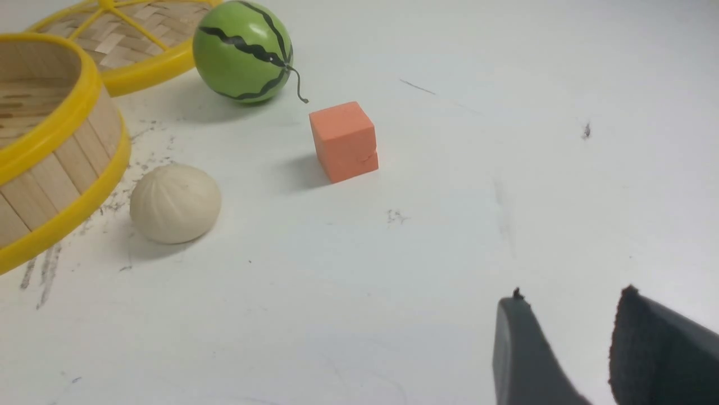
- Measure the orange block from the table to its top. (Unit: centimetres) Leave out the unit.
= 3.6
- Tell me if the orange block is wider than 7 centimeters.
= no
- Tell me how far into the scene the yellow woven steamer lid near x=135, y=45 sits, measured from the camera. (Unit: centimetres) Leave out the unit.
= 47.4
